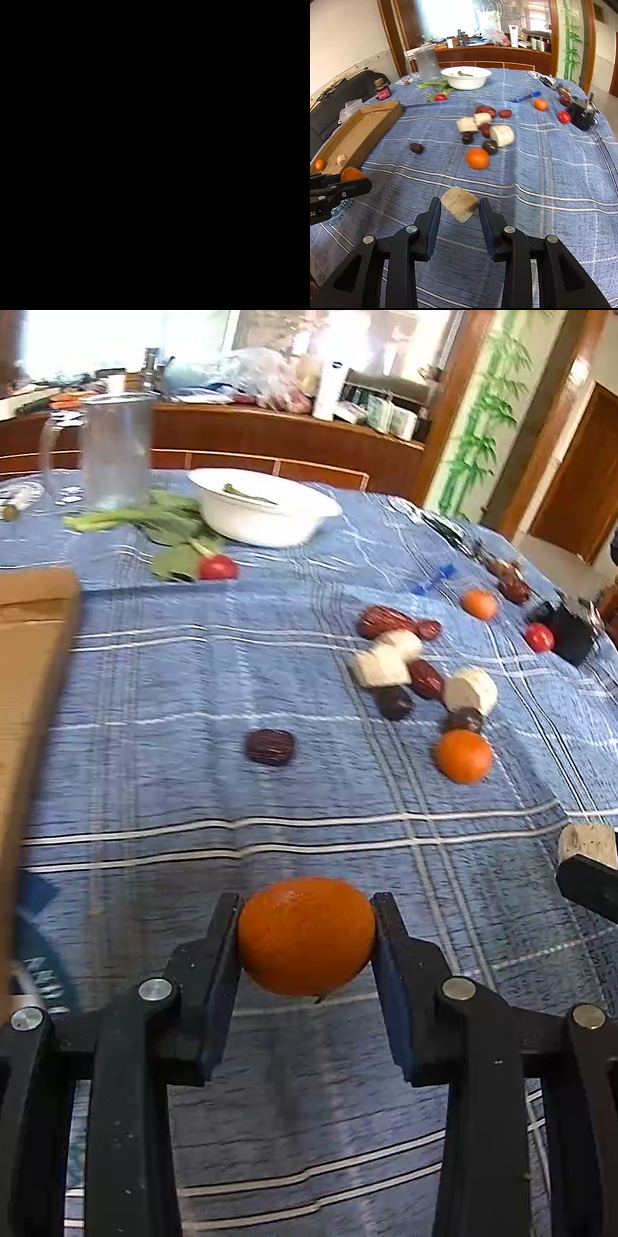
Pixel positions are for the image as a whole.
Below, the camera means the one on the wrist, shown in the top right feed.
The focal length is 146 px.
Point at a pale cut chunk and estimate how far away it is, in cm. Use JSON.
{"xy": [459, 204], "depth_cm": 11.4}
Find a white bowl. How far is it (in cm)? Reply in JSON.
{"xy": [465, 77], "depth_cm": 34.4}
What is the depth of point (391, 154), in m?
0.27
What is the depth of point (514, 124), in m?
0.27
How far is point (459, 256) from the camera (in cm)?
13.9
